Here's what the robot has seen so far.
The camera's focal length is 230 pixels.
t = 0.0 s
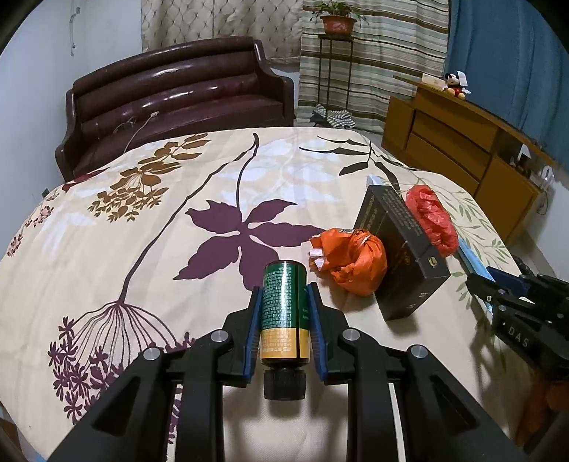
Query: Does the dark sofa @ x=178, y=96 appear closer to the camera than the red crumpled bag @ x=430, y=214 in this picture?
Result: nope
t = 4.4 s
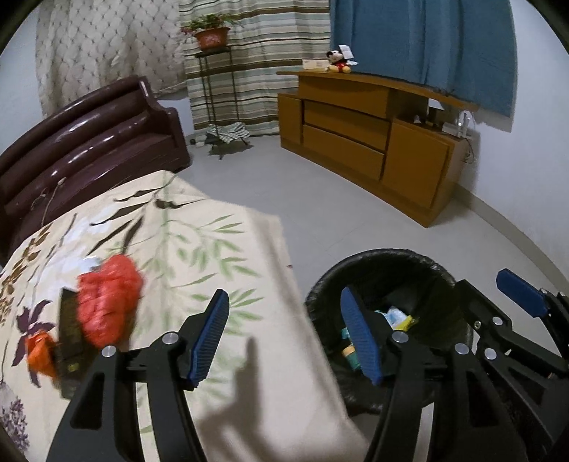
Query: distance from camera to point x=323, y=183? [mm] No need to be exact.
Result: around 1406 mm
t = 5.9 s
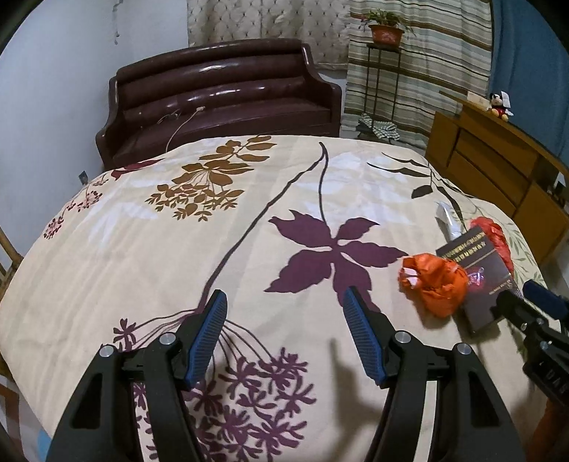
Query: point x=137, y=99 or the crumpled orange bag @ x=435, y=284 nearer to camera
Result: the crumpled orange bag @ x=435, y=284
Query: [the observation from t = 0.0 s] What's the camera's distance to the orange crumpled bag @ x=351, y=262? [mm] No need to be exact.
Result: around 140 mm
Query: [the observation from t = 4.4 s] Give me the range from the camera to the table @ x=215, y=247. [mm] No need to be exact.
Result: around 209 mm
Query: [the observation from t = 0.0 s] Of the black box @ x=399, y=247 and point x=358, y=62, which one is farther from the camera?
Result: point x=358, y=62
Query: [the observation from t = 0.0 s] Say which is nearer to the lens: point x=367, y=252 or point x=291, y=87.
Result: point x=367, y=252
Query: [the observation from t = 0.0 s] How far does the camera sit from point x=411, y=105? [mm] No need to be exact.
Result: around 1249 mm
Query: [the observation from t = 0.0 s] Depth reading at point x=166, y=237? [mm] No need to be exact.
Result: around 193 mm
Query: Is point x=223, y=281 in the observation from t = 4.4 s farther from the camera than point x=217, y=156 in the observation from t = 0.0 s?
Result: nope
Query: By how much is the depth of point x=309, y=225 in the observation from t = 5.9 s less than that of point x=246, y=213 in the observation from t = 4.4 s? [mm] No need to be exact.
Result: 34 mm
